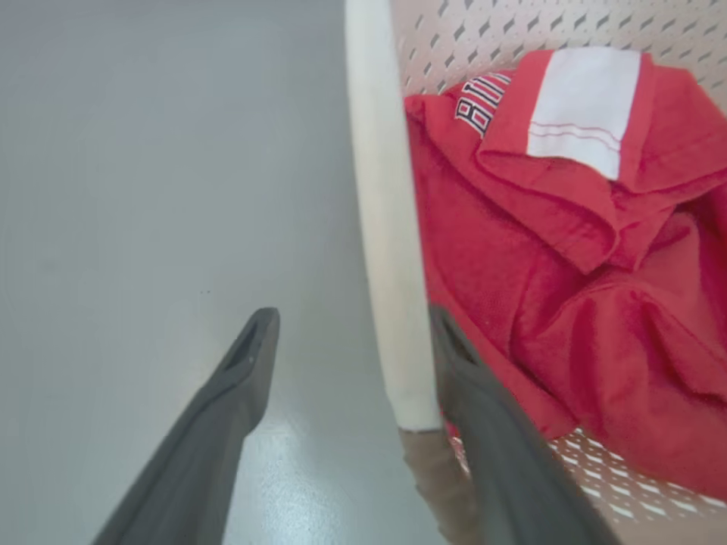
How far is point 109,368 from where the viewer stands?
217 millimetres

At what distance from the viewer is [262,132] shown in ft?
0.836

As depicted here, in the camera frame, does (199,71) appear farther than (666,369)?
Yes

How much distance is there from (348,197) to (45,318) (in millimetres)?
203

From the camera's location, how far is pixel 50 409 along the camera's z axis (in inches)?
8.25

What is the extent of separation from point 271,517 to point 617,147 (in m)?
0.265

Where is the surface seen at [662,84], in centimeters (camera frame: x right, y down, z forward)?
(14.0, -8.9, 17.5)

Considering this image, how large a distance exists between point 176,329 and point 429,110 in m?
0.193

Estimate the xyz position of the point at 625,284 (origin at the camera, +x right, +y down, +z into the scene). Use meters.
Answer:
(0.108, 0.005, 0.153)

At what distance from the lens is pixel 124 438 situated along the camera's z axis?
0.694 ft

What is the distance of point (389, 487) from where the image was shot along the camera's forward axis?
222mm

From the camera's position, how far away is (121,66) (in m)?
0.250

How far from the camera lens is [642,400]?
0.491ft

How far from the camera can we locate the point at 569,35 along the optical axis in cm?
18.7

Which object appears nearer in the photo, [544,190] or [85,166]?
[544,190]

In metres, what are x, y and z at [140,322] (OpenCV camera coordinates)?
(-0.137, 0.030, 0.223)

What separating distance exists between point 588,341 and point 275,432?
0.575ft

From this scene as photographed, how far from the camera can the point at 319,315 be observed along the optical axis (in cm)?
23.5

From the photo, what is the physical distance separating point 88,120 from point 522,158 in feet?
0.877

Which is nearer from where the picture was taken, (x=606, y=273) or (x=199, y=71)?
(x=606, y=273)

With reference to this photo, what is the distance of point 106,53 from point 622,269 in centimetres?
33.6
